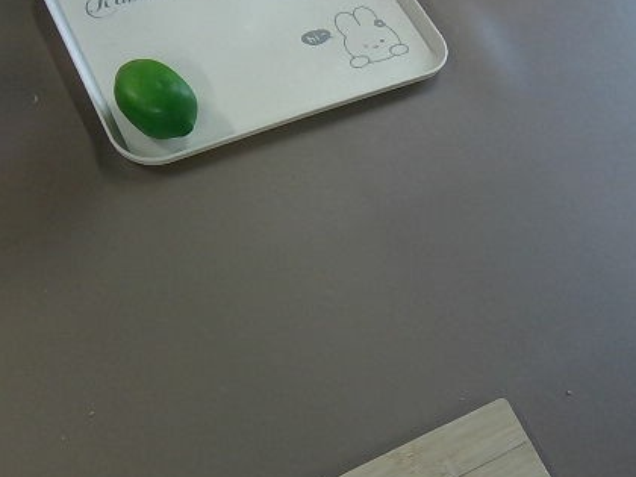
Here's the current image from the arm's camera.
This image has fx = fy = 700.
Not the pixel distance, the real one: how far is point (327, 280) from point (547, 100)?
Approx. 281mm
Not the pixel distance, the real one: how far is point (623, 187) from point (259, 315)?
Approx. 338mm
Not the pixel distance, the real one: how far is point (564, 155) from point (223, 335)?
Approx. 337mm
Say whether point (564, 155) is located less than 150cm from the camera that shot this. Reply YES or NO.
YES
